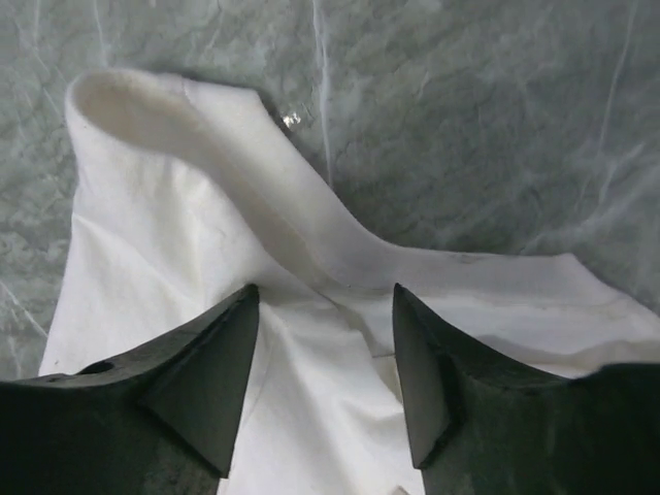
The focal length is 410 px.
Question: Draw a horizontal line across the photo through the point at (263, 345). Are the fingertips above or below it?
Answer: above

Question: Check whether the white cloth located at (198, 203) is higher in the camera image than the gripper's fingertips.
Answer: yes

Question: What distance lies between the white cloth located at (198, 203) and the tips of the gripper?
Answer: 5.6 cm

